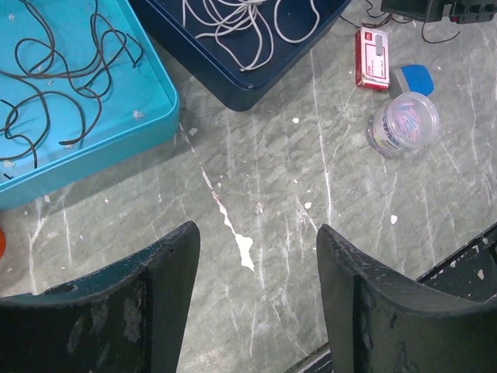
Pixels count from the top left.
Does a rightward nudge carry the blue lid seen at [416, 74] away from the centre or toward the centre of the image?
Away from the centre.
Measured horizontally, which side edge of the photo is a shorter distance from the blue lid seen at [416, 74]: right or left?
Right.
